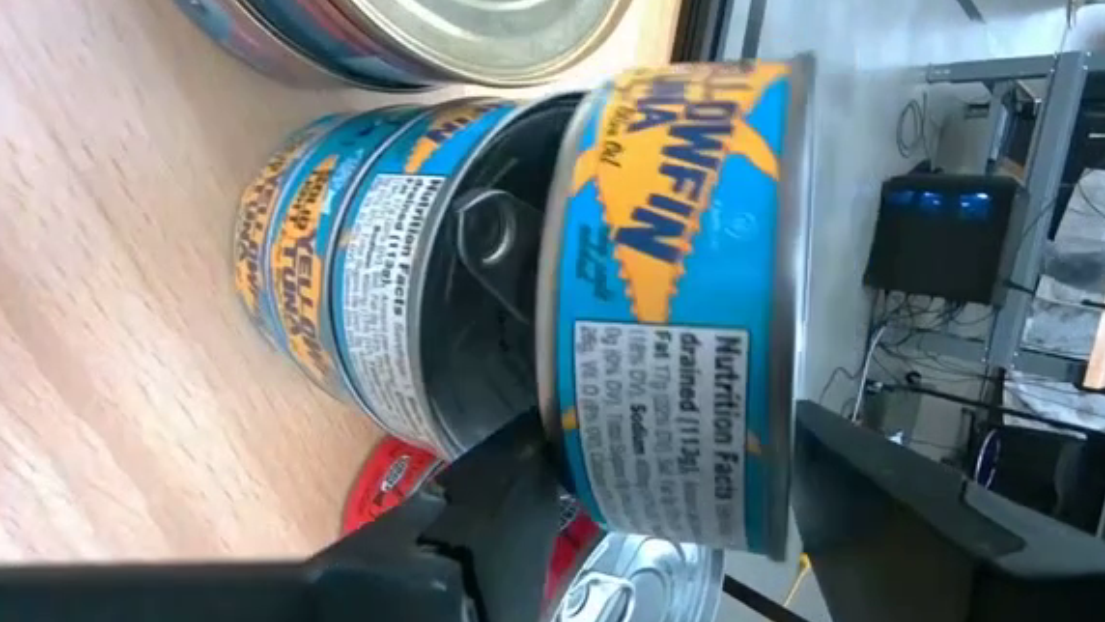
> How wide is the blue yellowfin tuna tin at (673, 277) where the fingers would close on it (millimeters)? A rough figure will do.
Probably around 35 mm.
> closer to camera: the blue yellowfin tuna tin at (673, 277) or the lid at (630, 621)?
It's the blue yellowfin tuna tin.
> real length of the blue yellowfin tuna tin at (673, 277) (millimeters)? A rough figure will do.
Best guess, 73 mm.
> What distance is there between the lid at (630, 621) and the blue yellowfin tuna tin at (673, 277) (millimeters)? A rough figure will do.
It's about 122 mm.
